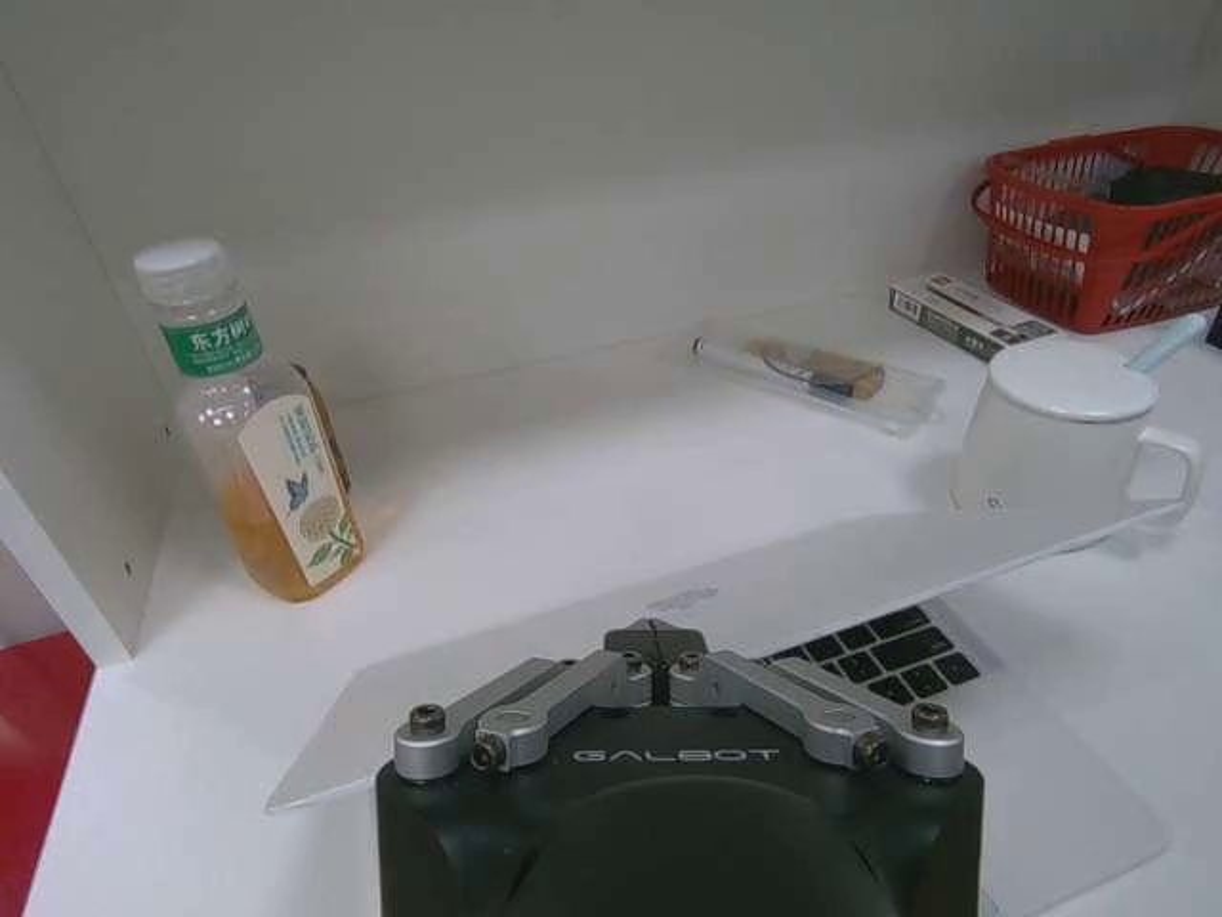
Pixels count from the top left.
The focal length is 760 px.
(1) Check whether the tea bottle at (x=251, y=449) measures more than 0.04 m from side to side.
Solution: Yes
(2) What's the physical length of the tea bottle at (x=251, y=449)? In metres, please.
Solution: 0.202
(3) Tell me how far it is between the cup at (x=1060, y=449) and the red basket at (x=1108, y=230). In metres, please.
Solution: 0.285
